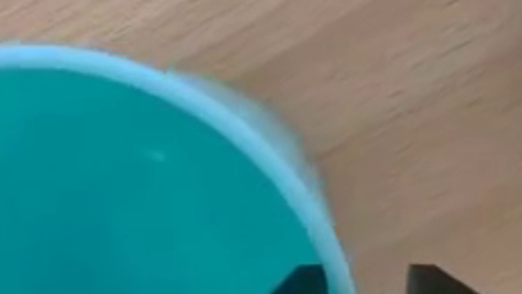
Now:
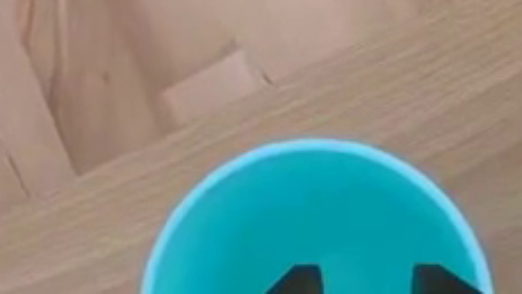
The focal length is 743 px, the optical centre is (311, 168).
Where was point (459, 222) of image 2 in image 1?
[296, 196]
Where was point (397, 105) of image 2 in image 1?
out of view
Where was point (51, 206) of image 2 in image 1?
out of view
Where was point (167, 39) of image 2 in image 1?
out of view
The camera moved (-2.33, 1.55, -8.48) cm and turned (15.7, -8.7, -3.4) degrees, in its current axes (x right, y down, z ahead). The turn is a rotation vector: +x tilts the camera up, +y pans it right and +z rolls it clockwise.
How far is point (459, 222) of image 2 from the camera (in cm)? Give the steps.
In image 1: (296, 196)
Lens distortion: small
Without the rotation = (296, 196) rotated by (-15.7, 8.7, 3.4) degrees = (404, 411)
Disparity in y = 411 - 222 = 189 px
Pixels from centre = 411 - 168 = 243 px
Depth = (focal length · move down - pixels from centre · move ahead) / disparity = (743 · 1.55 - 243 · (-8.48)) / 189 = (1151.65 - (-2060.64)) / 189 = 3212.29 / 189 = 17.0 cm
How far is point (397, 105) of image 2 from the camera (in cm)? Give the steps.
In image 1: out of view, so can't triangulate
Depth by eye ≈ 27.1 cm
